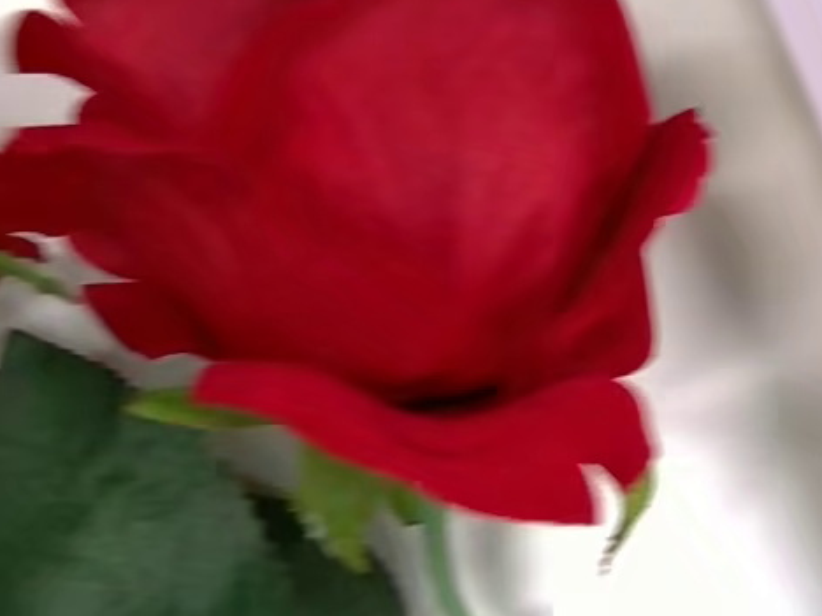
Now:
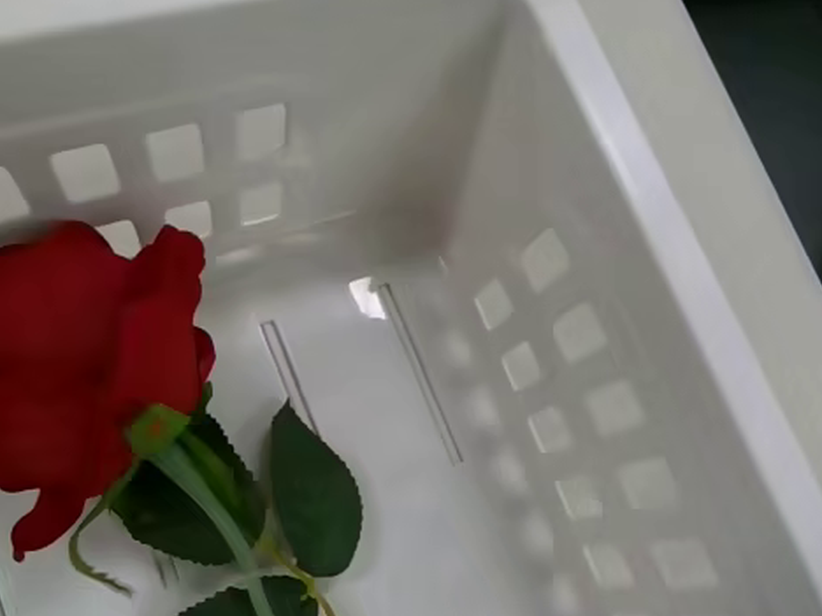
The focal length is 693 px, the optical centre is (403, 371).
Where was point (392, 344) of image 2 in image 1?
out of view
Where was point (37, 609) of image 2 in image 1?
out of view
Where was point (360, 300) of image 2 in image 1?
out of view
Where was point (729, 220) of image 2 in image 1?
out of view
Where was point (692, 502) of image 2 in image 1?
out of view
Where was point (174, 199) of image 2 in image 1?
out of view
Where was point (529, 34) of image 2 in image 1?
out of view
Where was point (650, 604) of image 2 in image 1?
out of view
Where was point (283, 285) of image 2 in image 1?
out of view
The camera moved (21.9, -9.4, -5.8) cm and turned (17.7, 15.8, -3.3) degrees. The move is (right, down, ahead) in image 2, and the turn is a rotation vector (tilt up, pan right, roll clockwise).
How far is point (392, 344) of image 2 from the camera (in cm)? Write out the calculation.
In image 1: out of view, so can't triangulate
Depth ≈ 26.4 cm
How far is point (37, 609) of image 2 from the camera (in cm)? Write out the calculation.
In image 1: out of view, so can't triangulate
Depth ≈ 21.5 cm
